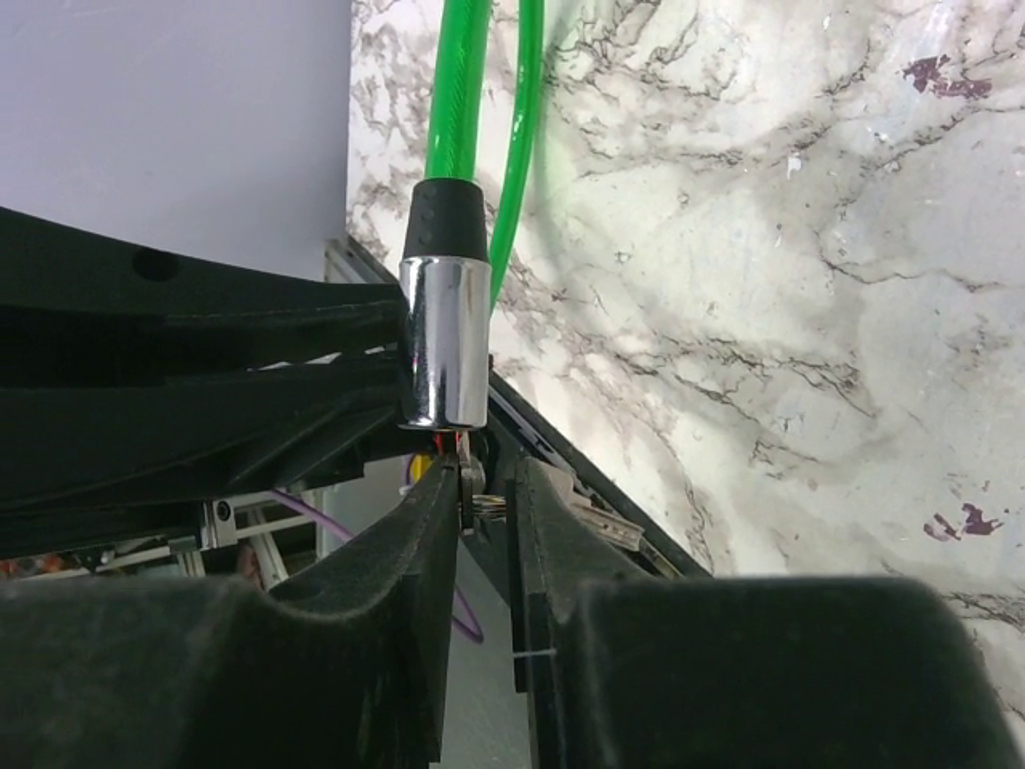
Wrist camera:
The depth of the silver cylinder is 14.1 cm.
The real-world width of the silver cylinder is close to 2.0 cm.
The longest side of the silver cylinder is approximately 3.8 cm.
